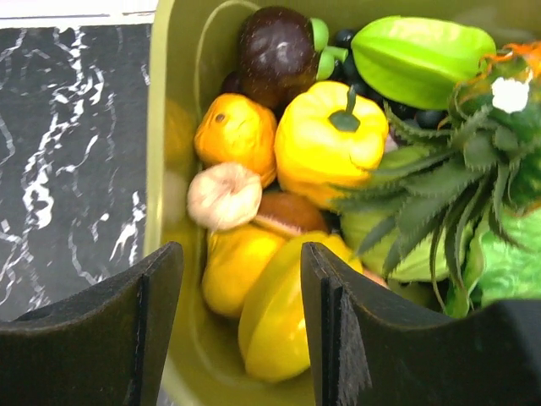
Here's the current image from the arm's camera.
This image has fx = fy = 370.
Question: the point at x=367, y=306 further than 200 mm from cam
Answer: no

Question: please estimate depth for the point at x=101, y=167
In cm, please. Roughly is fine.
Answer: 34 cm

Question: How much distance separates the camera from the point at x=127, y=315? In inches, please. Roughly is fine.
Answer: 3 in

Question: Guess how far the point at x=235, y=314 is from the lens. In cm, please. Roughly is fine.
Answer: 25 cm

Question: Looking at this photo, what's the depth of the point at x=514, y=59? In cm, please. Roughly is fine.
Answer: 19 cm

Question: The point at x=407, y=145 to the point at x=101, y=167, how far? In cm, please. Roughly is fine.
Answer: 27 cm

